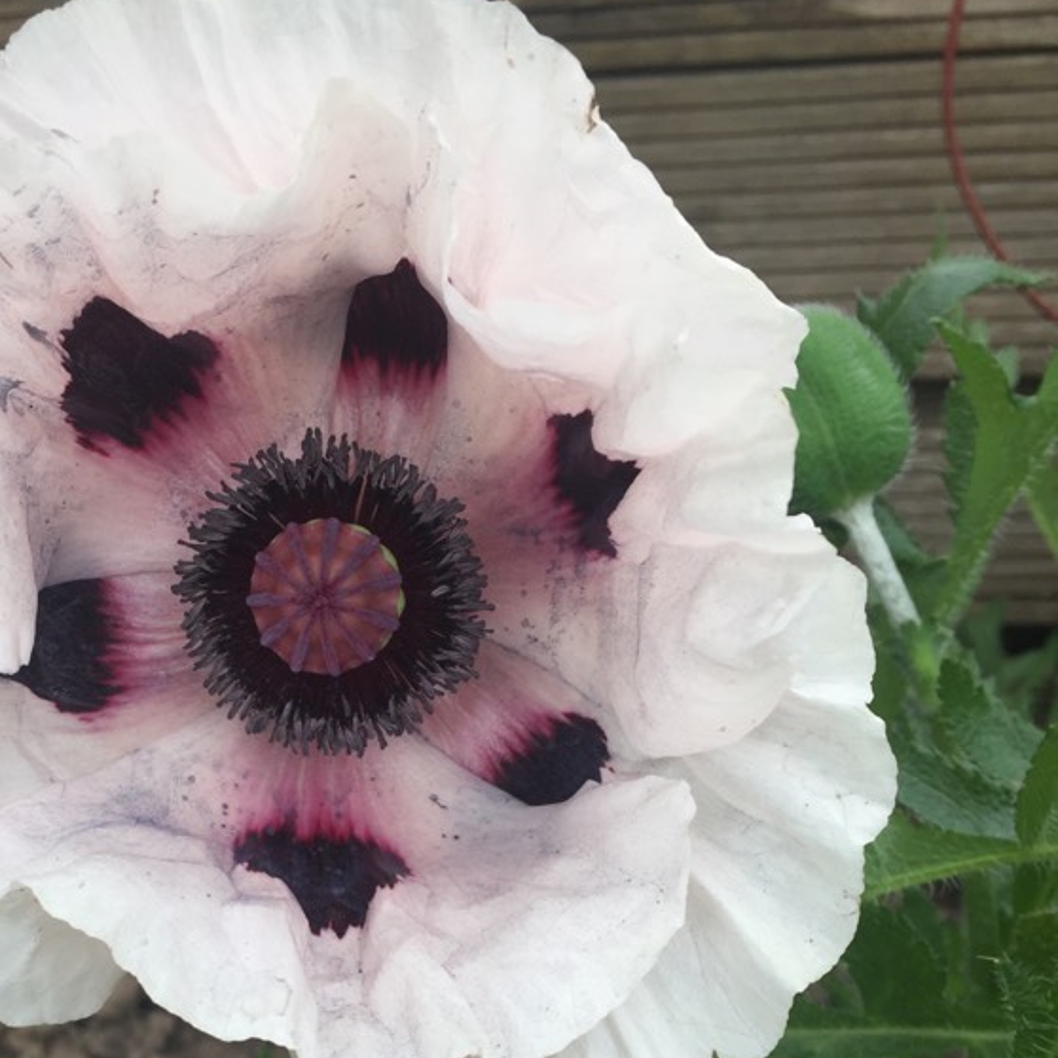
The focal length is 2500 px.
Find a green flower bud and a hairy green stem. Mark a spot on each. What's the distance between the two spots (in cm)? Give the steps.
Green flower bud: pixel (846, 416), depth ≈ 33.5 cm
Hairy green stem: pixel (878, 564), depth ≈ 33.9 cm
Gap in the image plane ≈ 2.0 cm
Depth gap = 33.9 − 33.5 = 0.4 cm
Distance = √(gap in the image plane² + depth gap²) = √(2.0² + 0.4²) = 2.0 cm
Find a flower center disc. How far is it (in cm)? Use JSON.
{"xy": [325, 596], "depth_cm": 31.8}
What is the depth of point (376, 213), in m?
0.280
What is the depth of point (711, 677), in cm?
27.2
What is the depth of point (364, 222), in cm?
28.2
